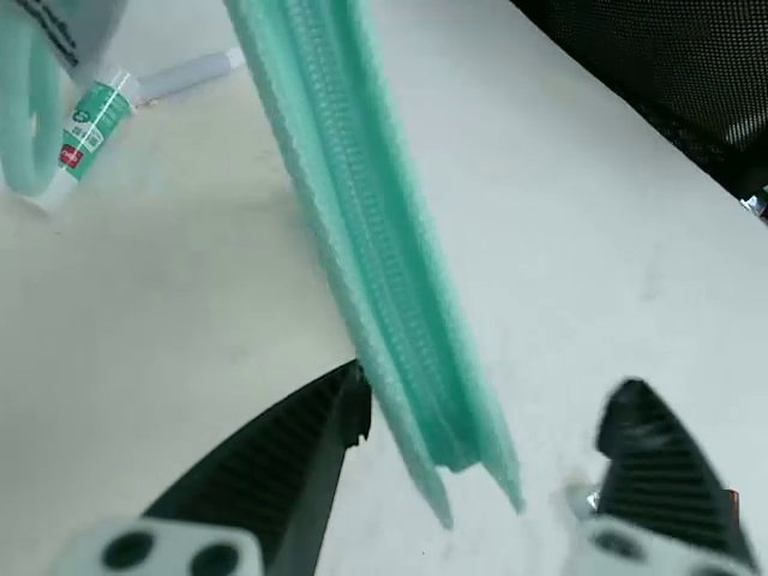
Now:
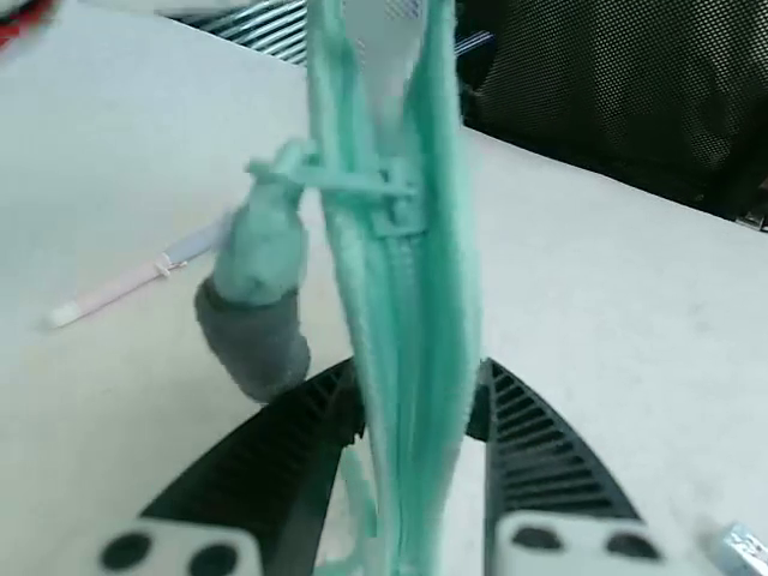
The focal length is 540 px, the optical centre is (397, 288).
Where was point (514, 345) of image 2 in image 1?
[474, 279]
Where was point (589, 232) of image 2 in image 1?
[589, 173]
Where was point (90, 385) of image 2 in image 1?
[40, 221]
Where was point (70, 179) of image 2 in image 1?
out of view
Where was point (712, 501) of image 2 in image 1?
[593, 462]
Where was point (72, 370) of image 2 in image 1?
[22, 199]
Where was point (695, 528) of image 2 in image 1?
[569, 482]
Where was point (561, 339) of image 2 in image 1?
[519, 283]
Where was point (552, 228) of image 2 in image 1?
[554, 159]
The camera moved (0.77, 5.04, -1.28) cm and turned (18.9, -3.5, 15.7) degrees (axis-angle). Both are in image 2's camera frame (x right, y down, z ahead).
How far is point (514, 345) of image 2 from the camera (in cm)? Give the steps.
Match in image 1: (474, 279)
Lens distortion: small
Corrected for the turn = (474, 279) rotated by (-18.9, 3.5, -15.7) degrees = (532, 434)
Parallax in y = 434 − 345 = 89 px
Pixels from centre = 434 − 288 = 146 px
Depth = (focal length × move down − pixels from centre × move ahead) ÷ parallax = (540 × 5.04 − 146 × (-1.28)) ÷ 89 = (2721.6 − (-186.88)) ÷ 89 = 2908.48 ÷ 89 = 32.7 cm
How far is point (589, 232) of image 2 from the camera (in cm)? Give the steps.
Match in image 1: (589, 173)
Lens distortion: small
Corrected for the turn = (589, 173) rotated by (-18.9, 3.5, -15.7) degrees = (606, 299)
Parallax in y = 299 − 232 = 67 px
Pixels from centre = 299 − 288 = 11 px
Depth = (focal length × move down − pixels from centre × move ahead) ÷ parallax = (540 × 5.04 − 11 × (-1.28)) ÷ 67 = (2721.6 − (-14.08)) ÷ 67 = 2735.68 ÷ 67 = 40.8 cm
